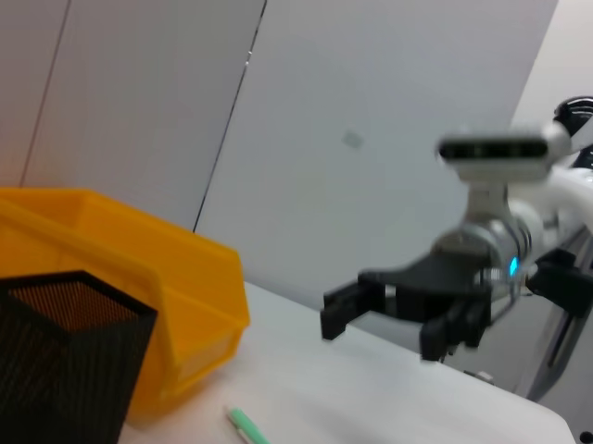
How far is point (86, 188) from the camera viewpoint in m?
0.621

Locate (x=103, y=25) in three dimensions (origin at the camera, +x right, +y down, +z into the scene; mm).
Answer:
(-180, -193, 550)

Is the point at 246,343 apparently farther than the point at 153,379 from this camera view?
Yes

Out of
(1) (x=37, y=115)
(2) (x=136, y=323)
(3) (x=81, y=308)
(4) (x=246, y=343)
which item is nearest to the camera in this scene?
(2) (x=136, y=323)

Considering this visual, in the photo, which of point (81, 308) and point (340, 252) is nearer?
point (81, 308)

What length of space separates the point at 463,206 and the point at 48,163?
0.569 m

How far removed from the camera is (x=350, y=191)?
875mm

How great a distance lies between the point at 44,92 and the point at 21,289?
23.2 centimetres

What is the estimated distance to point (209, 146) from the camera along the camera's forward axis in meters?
0.881

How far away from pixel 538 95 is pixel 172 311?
227.0 centimetres

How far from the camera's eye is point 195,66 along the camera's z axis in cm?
74.7

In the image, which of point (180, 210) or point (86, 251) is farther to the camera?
point (180, 210)

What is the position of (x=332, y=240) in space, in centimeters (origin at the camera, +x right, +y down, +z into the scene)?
(6.6, 2.6, 88.7)

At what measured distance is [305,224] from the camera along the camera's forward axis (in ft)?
2.941

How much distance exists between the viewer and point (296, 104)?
0.887m

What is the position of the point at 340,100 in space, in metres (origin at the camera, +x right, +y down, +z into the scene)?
(0.077, -0.192, 0.870)

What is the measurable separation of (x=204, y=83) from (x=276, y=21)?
182 mm

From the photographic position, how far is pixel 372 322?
0.879m

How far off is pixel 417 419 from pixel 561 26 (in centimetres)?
223.5

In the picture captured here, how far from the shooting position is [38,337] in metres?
0.308

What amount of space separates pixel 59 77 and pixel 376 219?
505mm

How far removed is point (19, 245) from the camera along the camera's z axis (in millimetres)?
457

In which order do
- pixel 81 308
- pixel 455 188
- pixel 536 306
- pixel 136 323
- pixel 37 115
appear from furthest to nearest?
pixel 536 306 → pixel 455 188 → pixel 37 115 → pixel 81 308 → pixel 136 323
